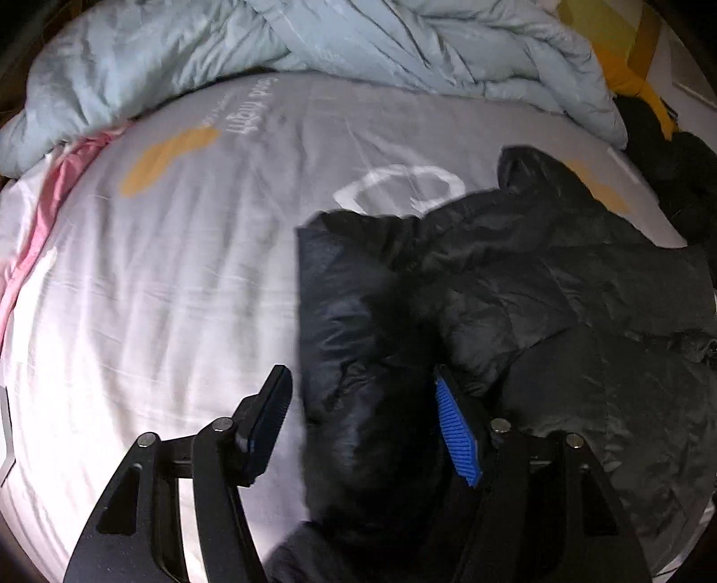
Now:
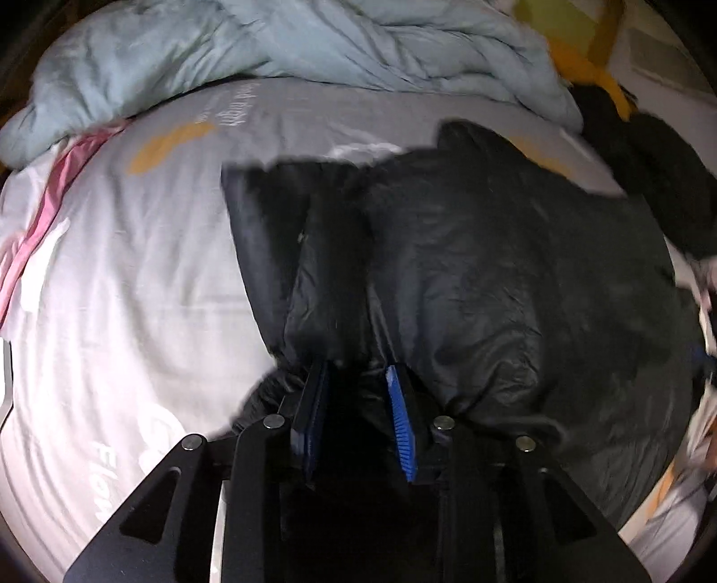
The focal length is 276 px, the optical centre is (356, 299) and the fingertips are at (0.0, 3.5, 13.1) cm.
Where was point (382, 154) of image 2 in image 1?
[432, 187]
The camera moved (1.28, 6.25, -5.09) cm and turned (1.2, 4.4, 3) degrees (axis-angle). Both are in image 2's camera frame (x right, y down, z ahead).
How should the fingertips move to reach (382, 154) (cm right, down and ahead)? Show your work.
Same point in image 1: (432, 187)
Lens distortion: too large to triangulate
Estimated depth ≈ 28.4 cm
Right of the camera ≈ 2.9 cm
Down from the camera ≈ -16.6 cm
From the fingertips = (right, down, depth) - fingertips = (2.9, -16.6, 28.4) - (0.0, 3.5, 13.1) = (2.9, -20.1, 15.3) cm
If I closed now, would that point be between the fingertips? no
